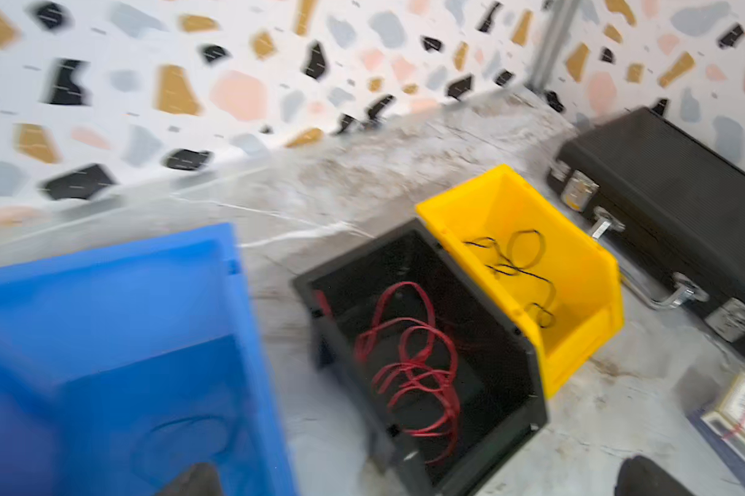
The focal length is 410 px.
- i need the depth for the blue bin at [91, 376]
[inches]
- 11.7 in from the camera.
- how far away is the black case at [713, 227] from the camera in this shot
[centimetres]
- Its depth is about 43.5 cm.
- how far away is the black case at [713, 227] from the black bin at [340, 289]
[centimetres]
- Straight line: 39.1 cm.
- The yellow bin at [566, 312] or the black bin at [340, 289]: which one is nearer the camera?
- The black bin, it seems.
